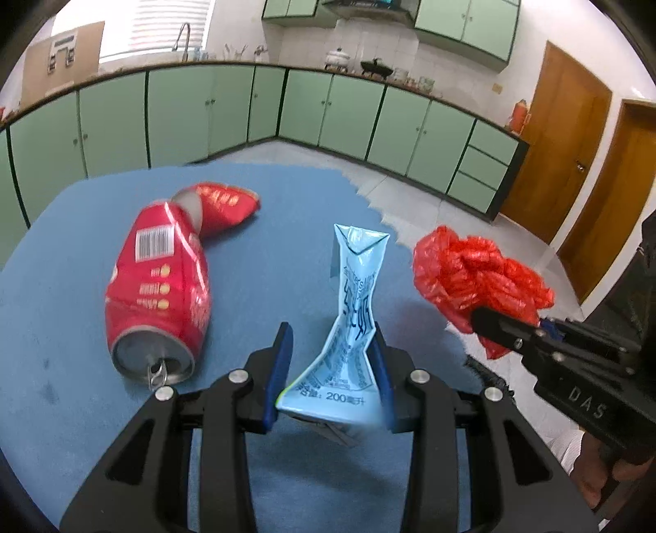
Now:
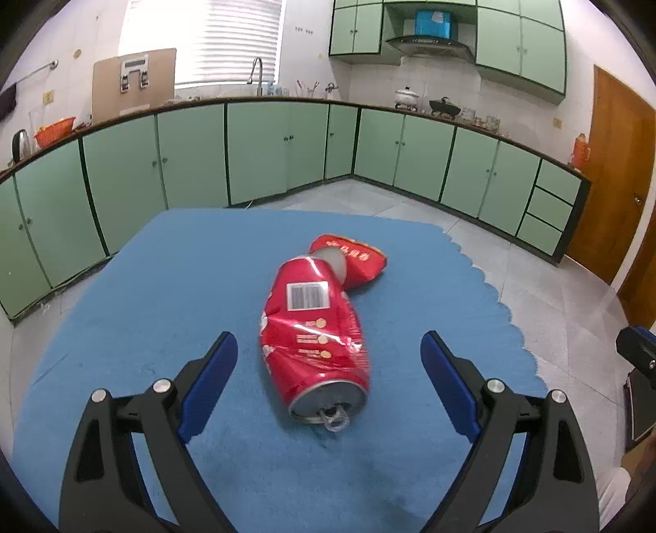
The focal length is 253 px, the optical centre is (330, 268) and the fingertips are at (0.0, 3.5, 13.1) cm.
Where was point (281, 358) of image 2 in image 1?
[113, 309]
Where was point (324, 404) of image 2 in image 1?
[151, 359]
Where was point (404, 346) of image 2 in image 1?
[258, 291]
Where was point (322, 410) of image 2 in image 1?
[148, 366]
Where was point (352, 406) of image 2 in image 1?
[184, 363]
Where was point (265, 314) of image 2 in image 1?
[116, 266]
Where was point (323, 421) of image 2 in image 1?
[148, 379]
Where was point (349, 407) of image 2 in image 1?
[178, 364]
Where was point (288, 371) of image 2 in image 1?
[115, 322]
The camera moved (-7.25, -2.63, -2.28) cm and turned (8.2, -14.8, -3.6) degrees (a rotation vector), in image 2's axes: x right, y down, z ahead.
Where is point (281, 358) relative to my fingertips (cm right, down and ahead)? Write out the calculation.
Match in image 1: (113, 309)
Lens distortion: too large to triangulate
Depth by eye ≈ 16.0 cm
Right of the camera ≈ -3.3 cm
Down from the camera ≈ 6.0 cm
From the fingertips = (right, down, depth) - fingertips = (-3.3, 6.0, 16.0) - (0.0, 3.5, 13.1) = (-3.3, 2.5, 2.9) cm
Between the fingers? no
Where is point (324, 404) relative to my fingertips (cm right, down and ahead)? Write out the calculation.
Match in image 1: (151, 359)
Lens distortion: too large to triangulate
Depth by eye ≈ 14.3 cm
Right of the camera ≈ -0.4 cm
Down from the camera ≈ 8.6 cm
From the fingertips = (right, down, depth) - fingertips = (-0.4, 8.6, 14.3) - (0.0, 3.5, 13.1) = (-0.4, 5.1, 1.2) cm
Between the fingers? no
